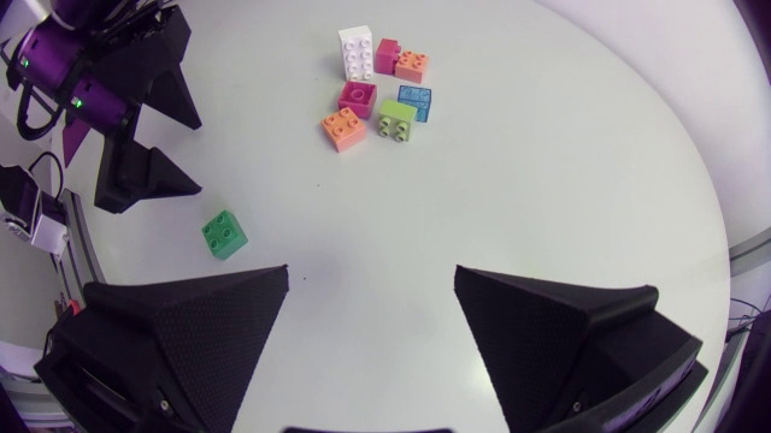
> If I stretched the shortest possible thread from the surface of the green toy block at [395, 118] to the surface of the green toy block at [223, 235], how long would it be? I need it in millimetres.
153
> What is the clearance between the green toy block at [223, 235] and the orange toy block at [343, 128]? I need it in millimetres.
111
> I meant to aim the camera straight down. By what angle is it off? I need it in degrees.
18
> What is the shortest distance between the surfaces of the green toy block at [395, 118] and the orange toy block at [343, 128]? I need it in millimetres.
13
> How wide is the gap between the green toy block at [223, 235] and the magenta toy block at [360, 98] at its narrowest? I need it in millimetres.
142
